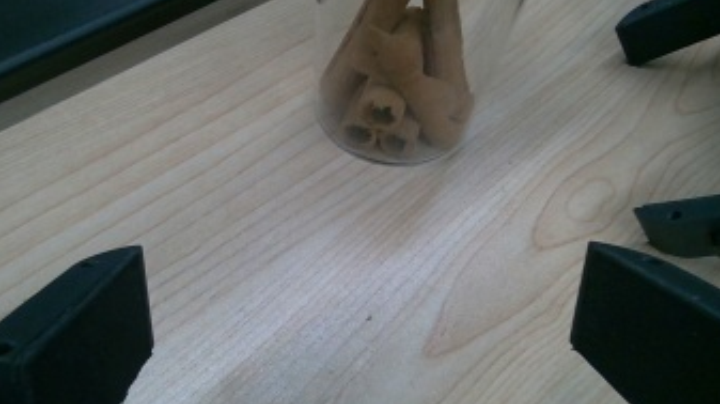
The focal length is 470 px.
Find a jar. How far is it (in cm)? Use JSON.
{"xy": [411, 35], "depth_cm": 11.9}
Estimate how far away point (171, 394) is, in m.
0.125
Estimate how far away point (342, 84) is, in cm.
14.6
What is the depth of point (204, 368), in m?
0.129
